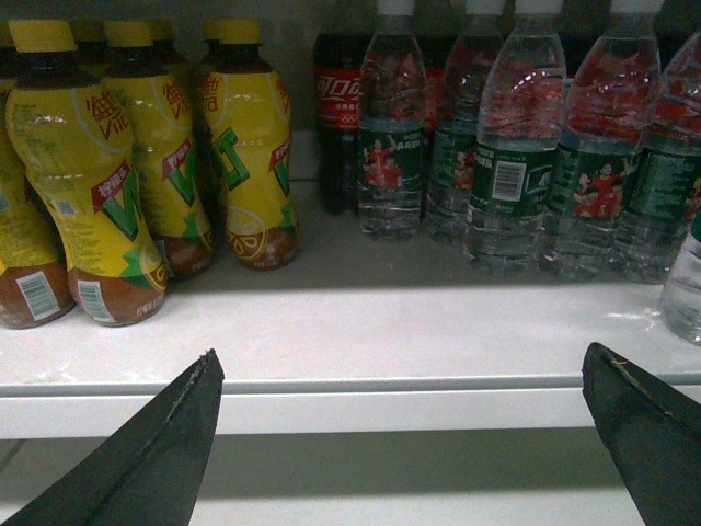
1. How far would I have to move to get from pixel (656, 298) to pixel (116, 181) in a straight line? [mm]
about 426mm
2. Compare the depth of pixel (203, 198) and pixel (6, 237). Which is farther?
pixel (203, 198)
3. depth from camera for pixel (116, 181)
[mm]
about 287mm
4. In three-dimensional space, how far apart are pixel (203, 198) and pixel (680, 140)? [mm]
about 397mm
5. closer to camera: pixel (656, 298) or pixel (261, 409)?
pixel (261, 409)
